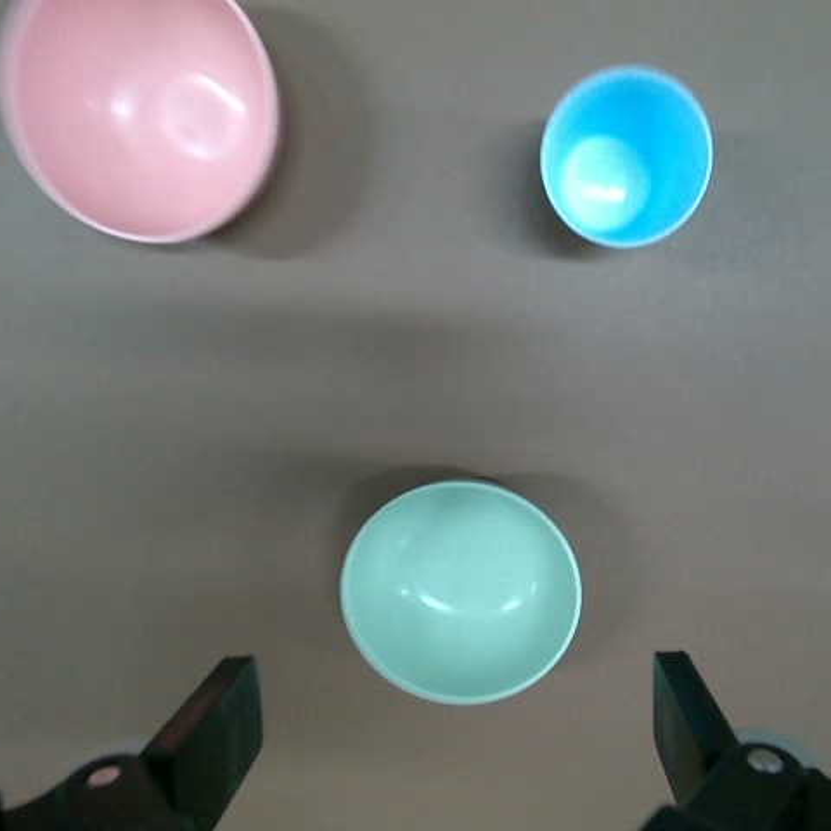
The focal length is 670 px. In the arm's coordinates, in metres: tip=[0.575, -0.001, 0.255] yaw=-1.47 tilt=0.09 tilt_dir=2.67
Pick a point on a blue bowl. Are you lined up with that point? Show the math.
Blue bowl: pixel (627, 146)
Where the gripper would land: (501, 436)
Offset right in the picture ≈ 0.070 m
Offset up in the picture ≈ 0.164 m
Picture right, in the arm's axes = (cos(yaw), sin(yaw)) = (cos(-1.47), sin(-1.47)) = (0.101, -0.995)
Picture up, in the arm's axes = (-sin(yaw), cos(yaw)) = (0.995, 0.101)
Move = offset right * picture right + offset up * picture up = 0.070 * (0.101, -0.995) + 0.164 * (0.995, 0.101) = (0.170, -0.053) m
Goal = tip + move = (0.575, -0.001) + (0.170, -0.053) = (0.745, -0.054) m
Distance to move = sqrt(0.170^2 + (-0.053)^2) = 0.178 m
Lined up (within 0.02 m)? 0.178 >= 0.02, so no
